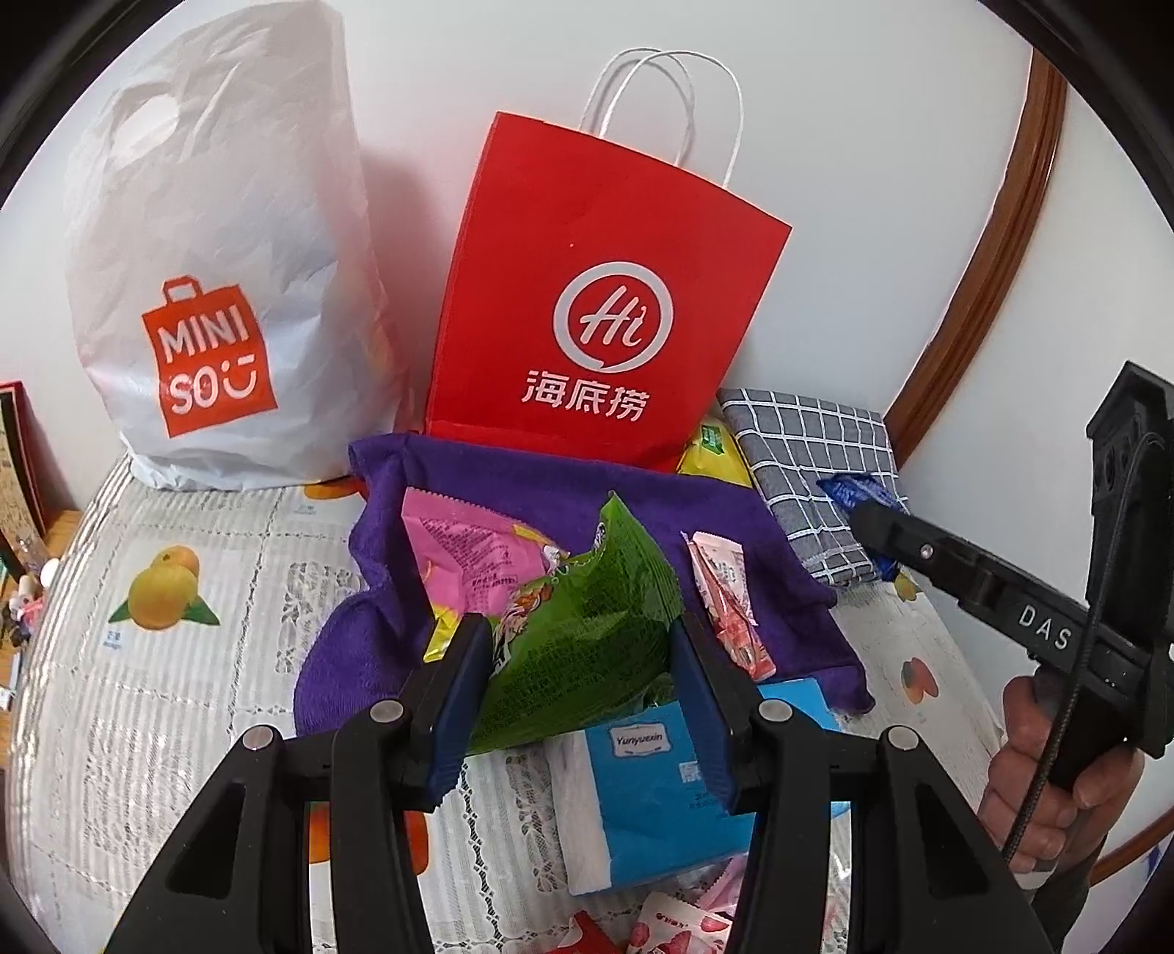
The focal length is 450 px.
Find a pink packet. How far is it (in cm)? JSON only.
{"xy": [470, 558], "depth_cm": 23.6}
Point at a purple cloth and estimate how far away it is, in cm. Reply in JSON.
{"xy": [381, 539], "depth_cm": 24.0}
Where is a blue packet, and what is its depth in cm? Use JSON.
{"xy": [855, 492], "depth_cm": 17.2}
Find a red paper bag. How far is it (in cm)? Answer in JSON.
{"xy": [602, 309], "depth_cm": 28.3}
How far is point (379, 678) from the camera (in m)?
0.182
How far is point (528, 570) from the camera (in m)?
0.226
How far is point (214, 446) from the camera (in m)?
0.224
